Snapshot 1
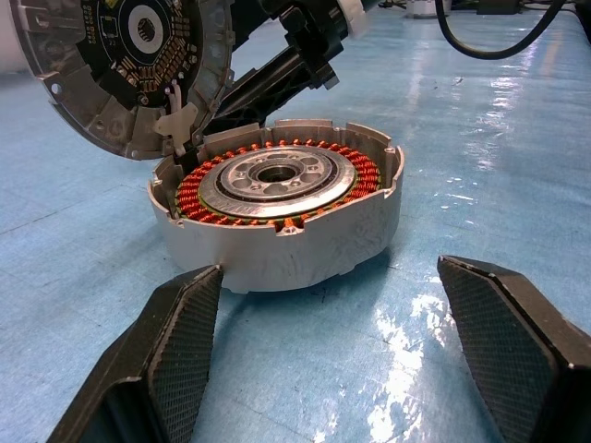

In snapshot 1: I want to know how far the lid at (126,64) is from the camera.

11.3 centimeters

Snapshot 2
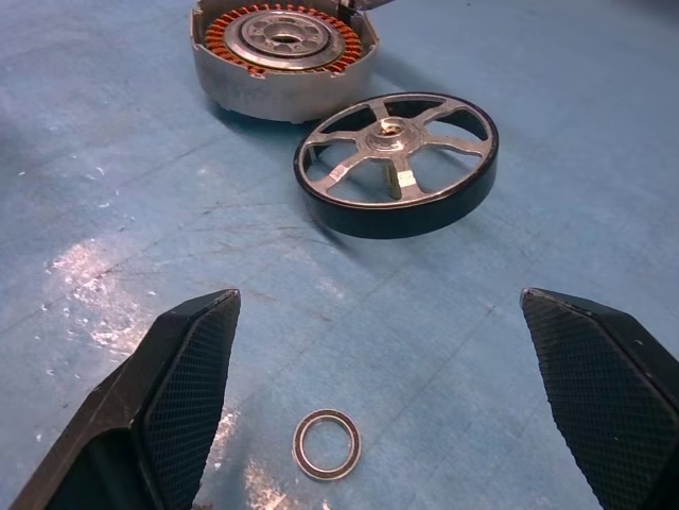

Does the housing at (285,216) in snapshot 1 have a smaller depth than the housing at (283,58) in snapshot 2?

Yes

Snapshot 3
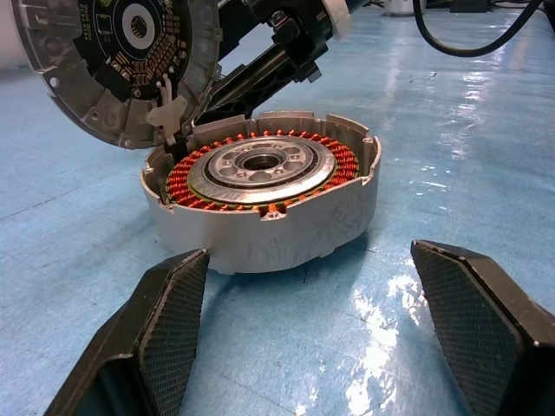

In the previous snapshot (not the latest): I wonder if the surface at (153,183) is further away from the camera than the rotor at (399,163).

Yes

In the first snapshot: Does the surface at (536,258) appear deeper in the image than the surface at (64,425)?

Yes

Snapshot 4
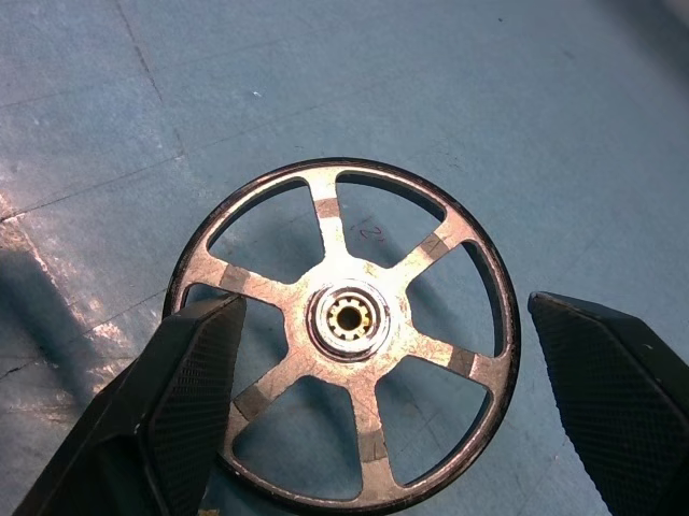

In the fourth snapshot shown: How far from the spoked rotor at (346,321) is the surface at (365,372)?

1.2 centimeters

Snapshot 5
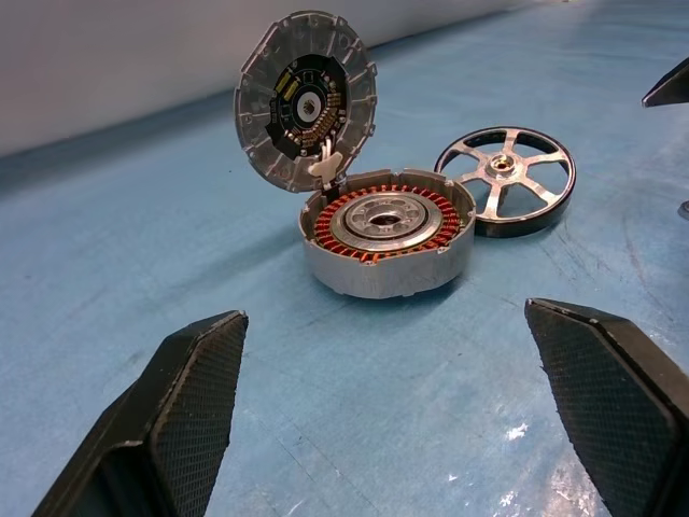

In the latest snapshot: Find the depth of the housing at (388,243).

24.4 centimeters

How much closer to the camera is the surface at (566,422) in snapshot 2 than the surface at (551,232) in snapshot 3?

4.4 centimeters

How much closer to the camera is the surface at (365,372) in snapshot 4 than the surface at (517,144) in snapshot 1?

10.8 centimeters

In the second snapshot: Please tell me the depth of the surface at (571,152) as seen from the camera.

22.0 centimeters

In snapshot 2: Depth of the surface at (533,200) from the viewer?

19.6 centimeters

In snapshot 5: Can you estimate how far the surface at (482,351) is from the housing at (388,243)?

7.9 centimeters

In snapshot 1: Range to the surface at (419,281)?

12.0 centimeters

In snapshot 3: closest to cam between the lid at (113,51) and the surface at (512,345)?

The surface at (512,345)

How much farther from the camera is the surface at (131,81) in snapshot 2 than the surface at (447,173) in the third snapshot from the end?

6.2 centimeters

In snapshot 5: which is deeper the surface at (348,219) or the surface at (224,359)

The surface at (348,219)

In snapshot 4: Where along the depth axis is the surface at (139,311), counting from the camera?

12.5 centimeters

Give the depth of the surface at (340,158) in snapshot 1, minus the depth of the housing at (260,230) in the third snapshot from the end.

4.6 centimeters

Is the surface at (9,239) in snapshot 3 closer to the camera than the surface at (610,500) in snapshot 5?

No

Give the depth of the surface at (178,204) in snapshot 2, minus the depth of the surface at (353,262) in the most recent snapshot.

-5.3 centimeters

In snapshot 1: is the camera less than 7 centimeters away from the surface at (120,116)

No

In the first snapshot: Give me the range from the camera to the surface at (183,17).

12.7 centimeters

